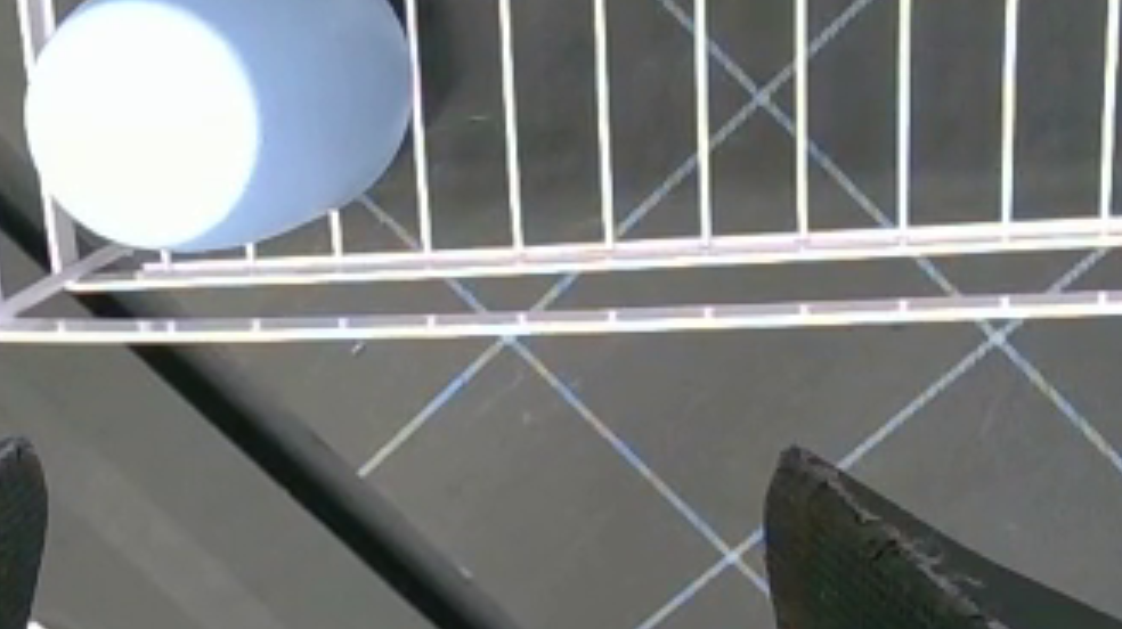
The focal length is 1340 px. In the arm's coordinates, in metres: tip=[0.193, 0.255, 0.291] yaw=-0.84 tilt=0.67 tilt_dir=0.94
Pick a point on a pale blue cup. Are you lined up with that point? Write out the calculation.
Pale blue cup: at (220, 97)
Going straight down, the gripper lands at: (558, 167)
Error right in the picture ≈ -0.059 m
Error up in the picture ≈ 0.030 m
Picture right, in the arm's axes = (cos(yaw), sin(yaw)) = (cos(-0.84), sin(-0.84)) = (0.667, -0.745)
Picture up, in the arm's axes = (-sin(yaw), cos(yaw)) = (0.745, 0.667)
Move = error right * picture right + error up * picture up = -0.059 * (0.667, -0.745) + 0.030 * (0.745, 0.667) = (-0.017, 0.064) m
Goal = tip + move = (0.193, 0.255) + (-0.017, 0.064) = (0.176, 0.319) m
Distance to move = sqrt((-0.017)^2 + 0.064^2) = 0.066 m
Lined up (within 0.02 m)? 0.066 >= 0.02, so no
